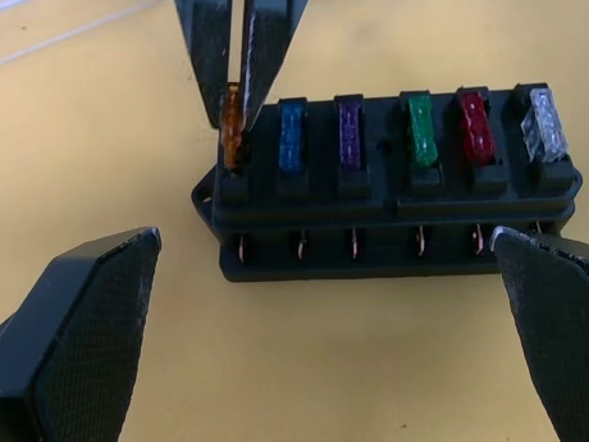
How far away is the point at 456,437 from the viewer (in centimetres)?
11.7

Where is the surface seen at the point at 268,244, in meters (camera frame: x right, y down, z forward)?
(-0.007, 0.006, 0.137)

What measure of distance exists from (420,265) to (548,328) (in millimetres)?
51

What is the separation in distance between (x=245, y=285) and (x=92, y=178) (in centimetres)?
6.4

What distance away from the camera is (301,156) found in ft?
0.401

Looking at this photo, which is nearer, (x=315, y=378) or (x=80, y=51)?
(x=315, y=378)

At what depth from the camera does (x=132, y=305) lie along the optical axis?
0.284 ft

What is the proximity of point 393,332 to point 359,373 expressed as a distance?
0.046 feet

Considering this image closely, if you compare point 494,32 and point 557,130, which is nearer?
point 557,130

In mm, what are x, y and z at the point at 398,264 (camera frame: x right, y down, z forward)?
(27, 11, 134)

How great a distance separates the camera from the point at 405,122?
12.7 centimetres

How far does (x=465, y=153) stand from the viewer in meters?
0.124

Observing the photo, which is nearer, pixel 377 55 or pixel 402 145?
pixel 402 145

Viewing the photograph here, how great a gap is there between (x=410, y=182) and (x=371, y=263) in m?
0.026

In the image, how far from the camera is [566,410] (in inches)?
3.14

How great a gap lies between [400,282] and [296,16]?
0.243 ft

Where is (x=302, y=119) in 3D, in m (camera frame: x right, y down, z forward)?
(0.002, -0.025, 0.126)

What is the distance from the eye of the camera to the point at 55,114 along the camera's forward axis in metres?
0.177

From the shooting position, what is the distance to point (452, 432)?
4.62 inches

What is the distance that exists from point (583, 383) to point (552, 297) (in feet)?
0.044

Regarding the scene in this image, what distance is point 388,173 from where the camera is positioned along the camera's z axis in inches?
4.91
